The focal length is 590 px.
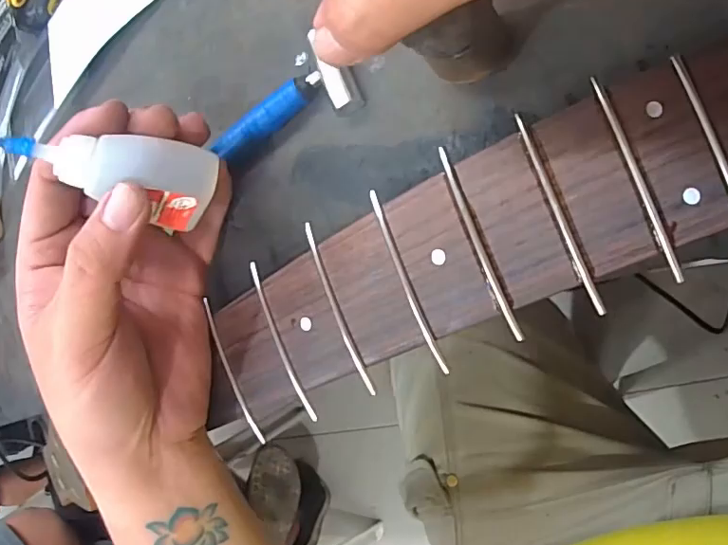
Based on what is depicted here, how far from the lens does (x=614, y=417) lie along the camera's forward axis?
16.54 inches

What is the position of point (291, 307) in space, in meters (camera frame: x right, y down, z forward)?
(-0.029, 0.014, 0.235)

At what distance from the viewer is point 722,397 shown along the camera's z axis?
0.796m

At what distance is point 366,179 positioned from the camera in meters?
0.235

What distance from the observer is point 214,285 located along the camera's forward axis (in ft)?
0.936

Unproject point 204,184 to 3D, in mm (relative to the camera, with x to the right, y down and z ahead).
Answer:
(-60, -33, 210)

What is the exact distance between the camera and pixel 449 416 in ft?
1.452

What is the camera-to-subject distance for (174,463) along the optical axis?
246mm

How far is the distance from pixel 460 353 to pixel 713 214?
31.7cm

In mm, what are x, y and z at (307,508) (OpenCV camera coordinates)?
(-142, 487, 1172)

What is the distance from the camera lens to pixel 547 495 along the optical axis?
0.393m

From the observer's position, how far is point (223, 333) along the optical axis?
0.259 meters

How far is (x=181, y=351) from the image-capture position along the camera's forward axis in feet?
0.803

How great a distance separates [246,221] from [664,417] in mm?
820
